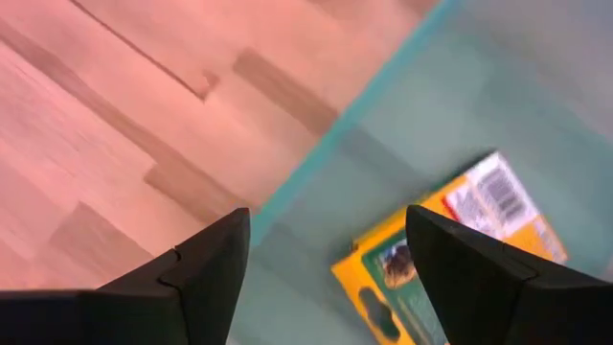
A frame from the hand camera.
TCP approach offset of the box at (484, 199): 2.1 inches
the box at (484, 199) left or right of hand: Right
